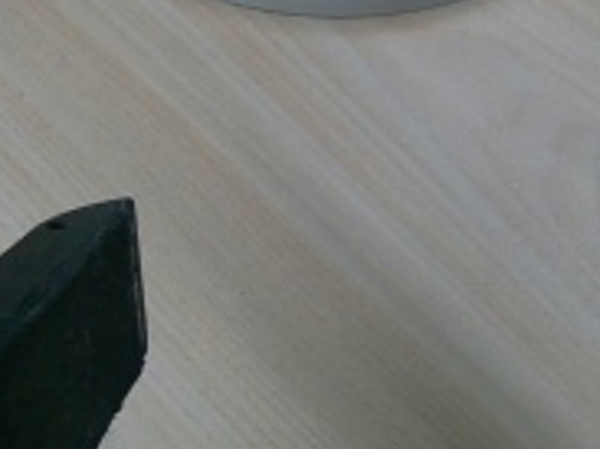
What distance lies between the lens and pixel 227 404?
0.174m

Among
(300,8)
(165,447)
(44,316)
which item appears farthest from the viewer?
(300,8)

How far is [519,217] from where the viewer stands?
178mm

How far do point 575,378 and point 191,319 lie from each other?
0.309 ft

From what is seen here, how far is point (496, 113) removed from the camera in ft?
0.607

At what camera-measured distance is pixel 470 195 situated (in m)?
0.181

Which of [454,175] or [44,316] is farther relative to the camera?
[454,175]

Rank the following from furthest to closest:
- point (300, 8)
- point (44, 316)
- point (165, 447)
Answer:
point (300, 8) > point (165, 447) > point (44, 316)

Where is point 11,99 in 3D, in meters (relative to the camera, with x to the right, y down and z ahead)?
(-0.077, -0.034, 0.198)

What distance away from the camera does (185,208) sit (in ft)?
0.613

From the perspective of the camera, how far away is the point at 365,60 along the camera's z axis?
0.630 ft

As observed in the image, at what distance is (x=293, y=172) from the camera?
7.33 inches

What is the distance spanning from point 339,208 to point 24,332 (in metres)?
0.119

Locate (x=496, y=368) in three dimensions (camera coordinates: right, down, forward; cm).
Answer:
(4.8, 3.5, 17.0)

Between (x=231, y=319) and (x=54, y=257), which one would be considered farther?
(x=231, y=319)

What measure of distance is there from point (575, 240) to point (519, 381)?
38 mm

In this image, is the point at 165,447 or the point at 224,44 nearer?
the point at 165,447

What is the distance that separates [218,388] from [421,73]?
9.7 centimetres

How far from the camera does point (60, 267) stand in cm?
8.0

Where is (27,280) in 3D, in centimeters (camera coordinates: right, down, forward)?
(-2.8, 0.6, 7.7)

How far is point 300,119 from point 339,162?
0.052ft

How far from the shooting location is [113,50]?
19.9 cm

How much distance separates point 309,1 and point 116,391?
13.0 cm
